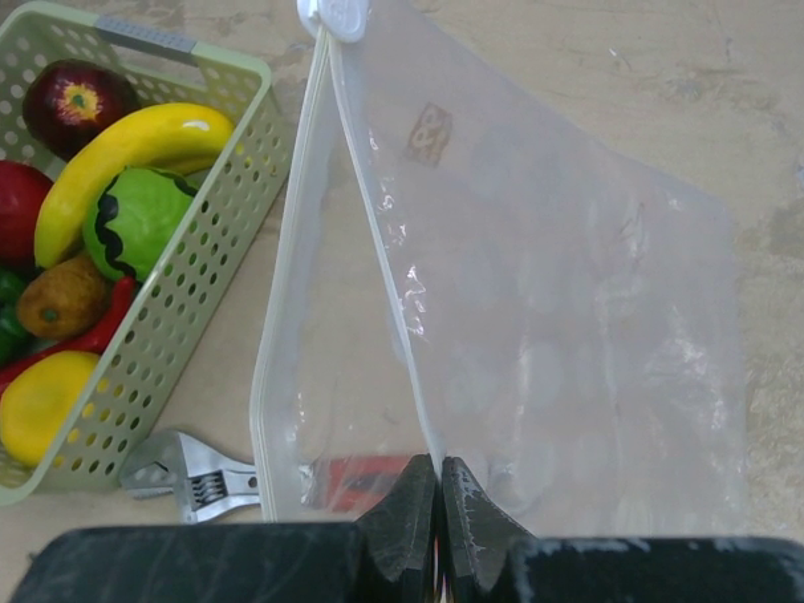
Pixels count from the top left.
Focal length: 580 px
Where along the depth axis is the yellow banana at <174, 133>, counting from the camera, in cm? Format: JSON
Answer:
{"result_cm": 38.1}
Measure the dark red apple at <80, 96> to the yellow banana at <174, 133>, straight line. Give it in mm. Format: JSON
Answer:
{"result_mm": 67}
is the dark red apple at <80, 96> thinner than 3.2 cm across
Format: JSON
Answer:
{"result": false}
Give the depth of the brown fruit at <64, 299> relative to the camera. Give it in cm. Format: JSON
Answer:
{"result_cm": 35.2}
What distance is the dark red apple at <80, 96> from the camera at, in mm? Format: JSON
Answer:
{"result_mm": 379}
